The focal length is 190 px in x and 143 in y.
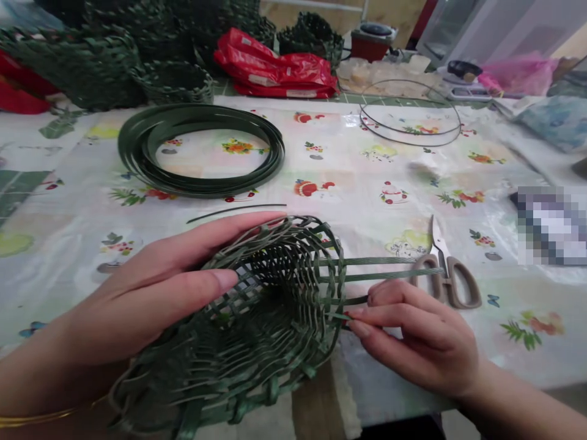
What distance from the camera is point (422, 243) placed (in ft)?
0.856

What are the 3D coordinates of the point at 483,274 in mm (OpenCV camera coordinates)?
(265, 101, 231)

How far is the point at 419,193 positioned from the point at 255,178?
0.909 ft

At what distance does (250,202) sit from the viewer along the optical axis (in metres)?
0.297

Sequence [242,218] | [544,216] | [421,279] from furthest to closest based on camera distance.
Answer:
[544,216] > [421,279] > [242,218]

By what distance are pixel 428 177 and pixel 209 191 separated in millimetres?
380

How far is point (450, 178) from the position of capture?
32.7cm

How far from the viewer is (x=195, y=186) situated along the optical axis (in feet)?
1.007

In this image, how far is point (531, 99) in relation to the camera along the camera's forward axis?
432mm

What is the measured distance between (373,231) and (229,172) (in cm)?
25.7

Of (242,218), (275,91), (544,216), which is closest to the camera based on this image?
(242,218)

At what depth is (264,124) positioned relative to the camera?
33.5cm

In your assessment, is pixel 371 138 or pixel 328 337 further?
pixel 371 138

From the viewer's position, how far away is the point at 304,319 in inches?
6.40

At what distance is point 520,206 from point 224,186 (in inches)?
19.87

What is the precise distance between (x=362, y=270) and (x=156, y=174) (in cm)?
34.4

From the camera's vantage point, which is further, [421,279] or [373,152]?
[373,152]

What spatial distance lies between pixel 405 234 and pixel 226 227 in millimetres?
251

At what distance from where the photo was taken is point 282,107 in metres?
0.439

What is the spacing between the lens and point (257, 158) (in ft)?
1.147

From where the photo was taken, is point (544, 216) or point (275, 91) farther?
point (275, 91)

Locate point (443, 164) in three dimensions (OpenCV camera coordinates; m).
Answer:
(0.269, -0.131, 0.309)

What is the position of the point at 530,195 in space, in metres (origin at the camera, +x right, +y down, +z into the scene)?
(0.412, -0.056, 0.278)
